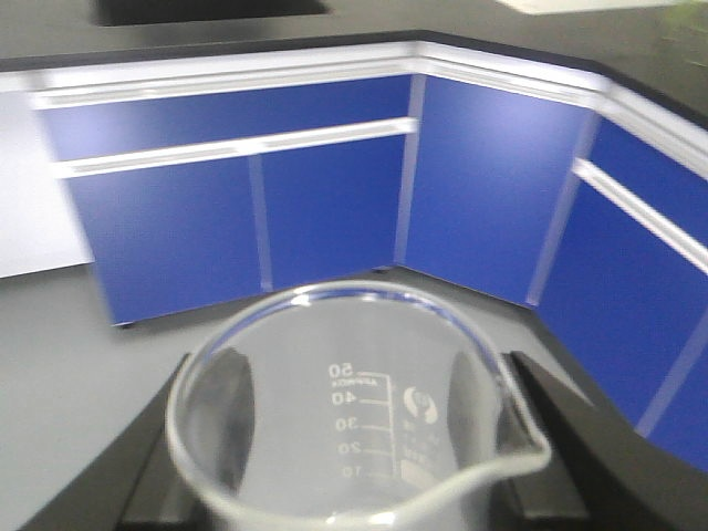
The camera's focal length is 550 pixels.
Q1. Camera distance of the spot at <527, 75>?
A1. 44.6 inches

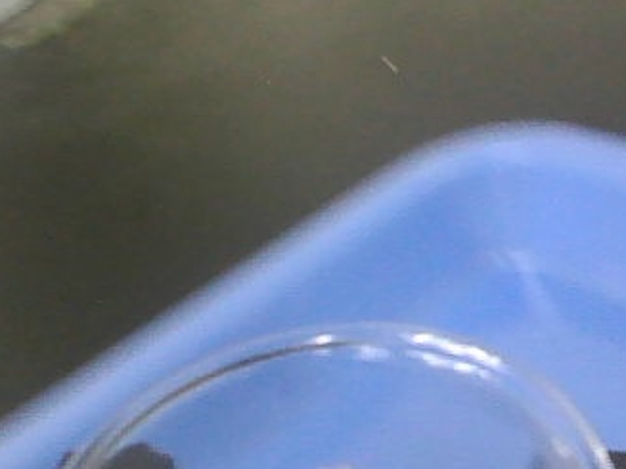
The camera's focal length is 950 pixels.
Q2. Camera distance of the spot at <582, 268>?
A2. 9.8 inches

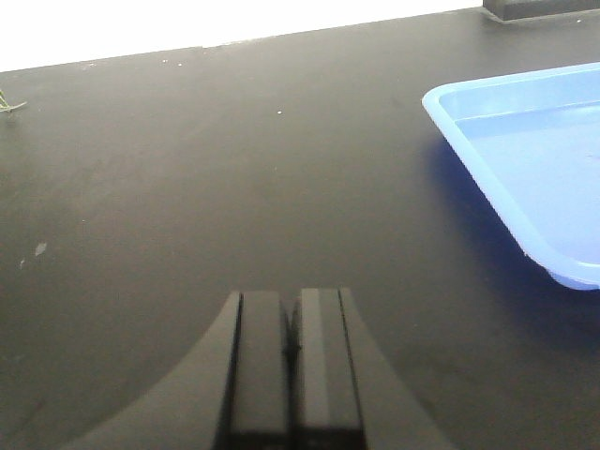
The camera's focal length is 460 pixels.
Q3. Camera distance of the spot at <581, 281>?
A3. 9.4 inches

